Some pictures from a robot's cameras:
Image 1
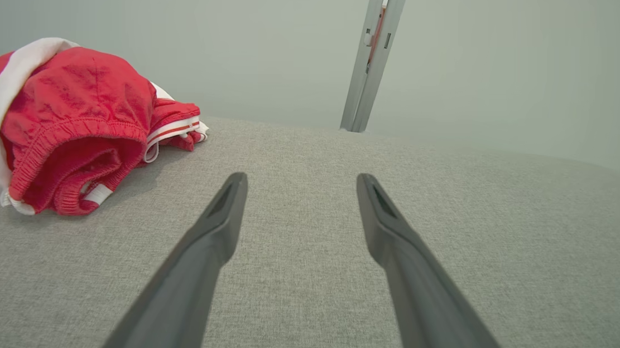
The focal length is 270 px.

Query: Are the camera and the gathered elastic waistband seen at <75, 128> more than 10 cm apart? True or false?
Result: true
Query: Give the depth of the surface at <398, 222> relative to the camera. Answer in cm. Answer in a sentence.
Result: It's roughly 8.3 cm from the lens.
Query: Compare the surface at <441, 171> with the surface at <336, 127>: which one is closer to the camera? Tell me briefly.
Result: The surface at <441, 171>, I think.
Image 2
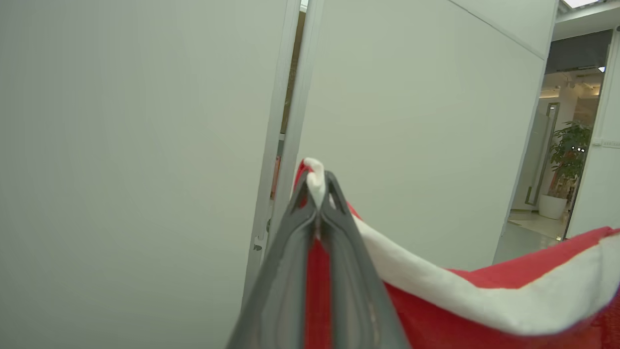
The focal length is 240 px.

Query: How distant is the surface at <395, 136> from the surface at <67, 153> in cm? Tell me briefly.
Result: Around 75.2 cm.
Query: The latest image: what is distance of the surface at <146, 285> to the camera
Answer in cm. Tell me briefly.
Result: Around 52.2 cm.
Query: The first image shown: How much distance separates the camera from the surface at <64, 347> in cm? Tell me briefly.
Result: Close to 15.0 cm.
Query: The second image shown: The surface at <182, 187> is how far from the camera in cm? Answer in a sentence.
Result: I'd estimate 51.3 cm.
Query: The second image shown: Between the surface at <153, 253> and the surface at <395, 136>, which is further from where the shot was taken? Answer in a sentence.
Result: I'd go with the surface at <395, 136>.
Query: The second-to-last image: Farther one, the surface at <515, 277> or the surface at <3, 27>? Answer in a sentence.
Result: The farther one is the surface at <3, 27>.
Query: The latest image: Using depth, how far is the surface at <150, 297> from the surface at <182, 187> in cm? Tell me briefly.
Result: approx 25.8 cm
